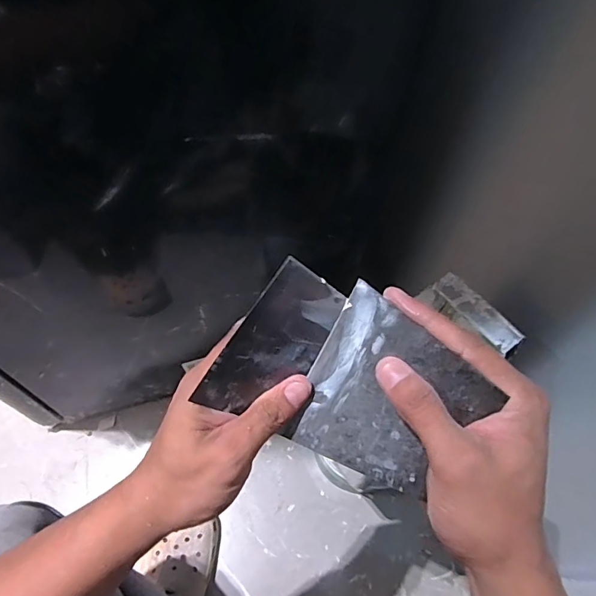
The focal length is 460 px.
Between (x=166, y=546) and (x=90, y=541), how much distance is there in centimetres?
53.6

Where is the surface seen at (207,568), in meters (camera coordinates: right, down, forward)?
(-0.147, 0.438, 0.719)

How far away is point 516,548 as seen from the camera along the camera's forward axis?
0.23 m

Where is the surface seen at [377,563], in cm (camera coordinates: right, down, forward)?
(13.3, 44.7, 76.5)

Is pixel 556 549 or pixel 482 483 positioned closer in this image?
pixel 482 483

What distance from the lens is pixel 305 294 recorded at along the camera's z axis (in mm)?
252

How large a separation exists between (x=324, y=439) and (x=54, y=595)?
17.9cm

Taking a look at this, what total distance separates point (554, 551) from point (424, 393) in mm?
489

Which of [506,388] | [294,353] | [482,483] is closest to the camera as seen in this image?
[482,483]

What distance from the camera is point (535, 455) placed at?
0.24m

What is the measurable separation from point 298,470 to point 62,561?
24.25 inches

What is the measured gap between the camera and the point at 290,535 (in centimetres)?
77.9

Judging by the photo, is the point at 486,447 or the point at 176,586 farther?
the point at 176,586

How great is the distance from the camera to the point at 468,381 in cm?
25.2

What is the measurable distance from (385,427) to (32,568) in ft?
0.73

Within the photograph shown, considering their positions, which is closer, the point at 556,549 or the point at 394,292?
the point at 394,292

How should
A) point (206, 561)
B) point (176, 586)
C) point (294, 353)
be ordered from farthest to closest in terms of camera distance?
point (206, 561), point (176, 586), point (294, 353)

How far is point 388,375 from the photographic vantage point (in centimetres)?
25.8

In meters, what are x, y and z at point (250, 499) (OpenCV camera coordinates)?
(-0.086, 0.367, 0.815)

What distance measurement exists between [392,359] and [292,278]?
0.07 m

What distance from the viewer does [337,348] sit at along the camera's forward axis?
0.902 feet

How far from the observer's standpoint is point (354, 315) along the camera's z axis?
269 mm

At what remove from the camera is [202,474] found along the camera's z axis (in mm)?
250
